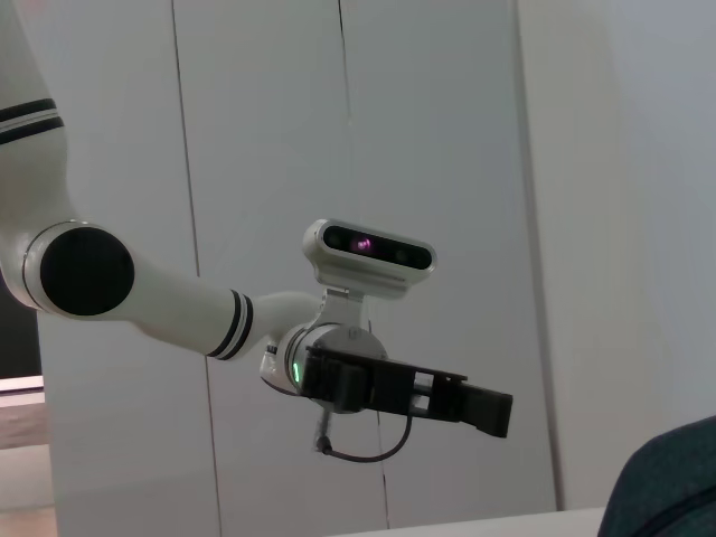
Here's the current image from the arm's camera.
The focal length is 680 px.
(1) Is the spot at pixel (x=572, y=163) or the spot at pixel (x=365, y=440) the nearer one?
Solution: the spot at pixel (x=572, y=163)
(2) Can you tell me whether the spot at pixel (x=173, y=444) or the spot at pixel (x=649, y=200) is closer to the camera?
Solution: the spot at pixel (x=649, y=200)
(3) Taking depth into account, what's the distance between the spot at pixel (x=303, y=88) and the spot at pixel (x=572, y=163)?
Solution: 0.52 metres
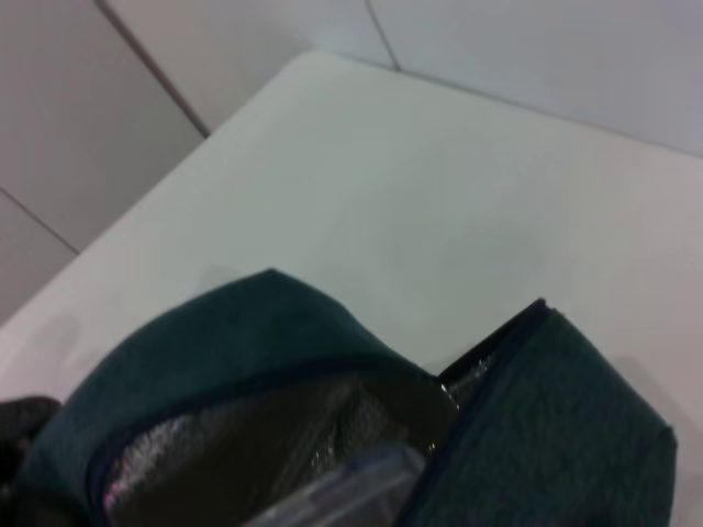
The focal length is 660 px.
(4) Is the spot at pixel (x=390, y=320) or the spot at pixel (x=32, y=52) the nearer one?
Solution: the spot at pixel (x=390, y=320)
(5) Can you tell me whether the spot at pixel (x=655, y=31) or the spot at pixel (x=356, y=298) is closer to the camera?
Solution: the spot at pixel (x=655, y=31)
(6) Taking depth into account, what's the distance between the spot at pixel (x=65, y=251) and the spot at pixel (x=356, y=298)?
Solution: 0.92 metres
